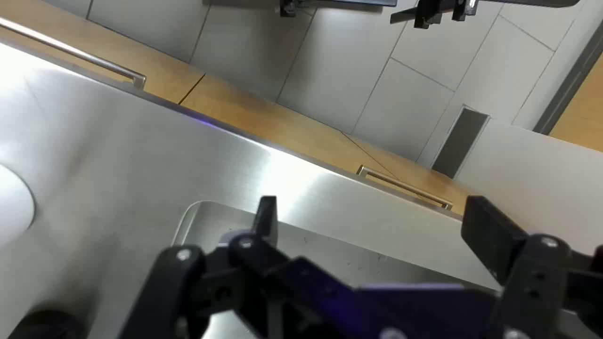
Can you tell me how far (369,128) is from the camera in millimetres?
1324

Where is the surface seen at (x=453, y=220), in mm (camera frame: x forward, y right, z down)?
(437, 189, 63)

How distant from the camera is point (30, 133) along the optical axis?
1.023 ft

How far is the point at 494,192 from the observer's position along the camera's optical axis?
1122 millimetres

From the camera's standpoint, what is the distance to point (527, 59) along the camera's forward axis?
1363 mm

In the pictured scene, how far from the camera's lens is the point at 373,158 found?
87.6 centimetres

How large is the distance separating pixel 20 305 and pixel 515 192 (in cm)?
116.4

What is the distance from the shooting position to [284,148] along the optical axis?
37.3 centimetres

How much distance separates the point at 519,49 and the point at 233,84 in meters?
1.099

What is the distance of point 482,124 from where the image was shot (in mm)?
1266

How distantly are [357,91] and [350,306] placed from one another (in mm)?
1245

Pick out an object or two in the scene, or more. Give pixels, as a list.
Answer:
- handle (404, 187)

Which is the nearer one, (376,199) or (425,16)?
(376,199)

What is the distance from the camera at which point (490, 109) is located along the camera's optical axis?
4.599ft

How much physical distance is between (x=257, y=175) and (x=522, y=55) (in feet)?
4.640

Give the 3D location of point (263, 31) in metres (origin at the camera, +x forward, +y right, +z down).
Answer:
(1.139, -0.135, -0.458)

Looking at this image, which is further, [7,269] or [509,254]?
[7,269]

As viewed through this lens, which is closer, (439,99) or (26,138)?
(26,138)
